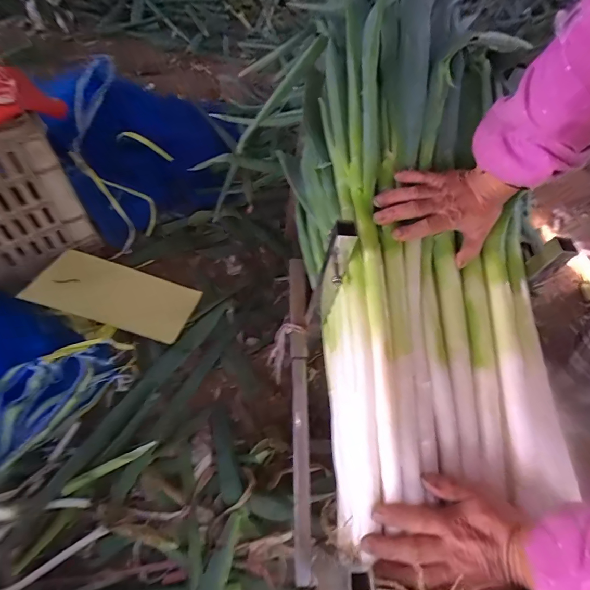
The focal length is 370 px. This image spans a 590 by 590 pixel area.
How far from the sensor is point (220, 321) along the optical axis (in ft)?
2.666

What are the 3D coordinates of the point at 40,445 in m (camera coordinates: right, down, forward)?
(-0.434, 0.257, 0.636)

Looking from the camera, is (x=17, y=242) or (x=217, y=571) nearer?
(x=217, y=571)

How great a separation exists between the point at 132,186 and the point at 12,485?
631mm

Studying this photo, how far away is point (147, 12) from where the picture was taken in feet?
4.972

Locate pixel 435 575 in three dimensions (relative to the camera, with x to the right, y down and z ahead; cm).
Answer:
(13.0, 26.0, 34.5)

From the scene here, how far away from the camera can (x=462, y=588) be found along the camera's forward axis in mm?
338

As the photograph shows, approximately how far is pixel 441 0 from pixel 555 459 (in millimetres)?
660

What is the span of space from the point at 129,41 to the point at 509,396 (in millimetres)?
1754

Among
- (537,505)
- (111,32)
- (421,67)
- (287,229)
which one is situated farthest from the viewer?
(111,32)

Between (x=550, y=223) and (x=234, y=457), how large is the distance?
1.122 meters

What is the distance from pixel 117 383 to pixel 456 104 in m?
0.726

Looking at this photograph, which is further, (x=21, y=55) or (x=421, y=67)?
(x=21, y=55)

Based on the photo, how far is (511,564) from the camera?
0.348m

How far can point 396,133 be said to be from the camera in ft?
1.621

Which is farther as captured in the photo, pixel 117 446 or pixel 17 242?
pixel 17 242

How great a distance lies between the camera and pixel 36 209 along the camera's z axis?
2.382 ft

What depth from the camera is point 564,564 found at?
29.1 cm

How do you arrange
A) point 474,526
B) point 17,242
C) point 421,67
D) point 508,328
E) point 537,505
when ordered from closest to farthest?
point 474,526 < point 537,505 < point 508,328 < point 421,67 < point 17,242

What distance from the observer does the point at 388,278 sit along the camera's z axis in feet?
1.452

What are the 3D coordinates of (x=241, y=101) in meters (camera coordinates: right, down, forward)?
(-0.195, -0.702, 1.352)

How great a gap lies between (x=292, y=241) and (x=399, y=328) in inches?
22.40

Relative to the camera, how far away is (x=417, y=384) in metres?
0.419
